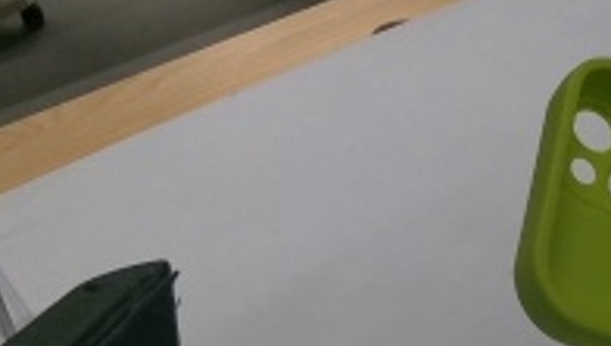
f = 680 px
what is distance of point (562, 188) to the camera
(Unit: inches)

Maybe 6.2 in.

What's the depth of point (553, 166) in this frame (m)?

I'd estimate 0.152 m.

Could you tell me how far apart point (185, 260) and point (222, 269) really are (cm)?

It comes to 2.1 cm.

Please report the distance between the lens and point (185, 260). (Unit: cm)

Close to 34.6 cm.

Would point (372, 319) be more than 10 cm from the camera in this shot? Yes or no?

Yes.

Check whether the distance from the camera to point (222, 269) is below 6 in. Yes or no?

No.

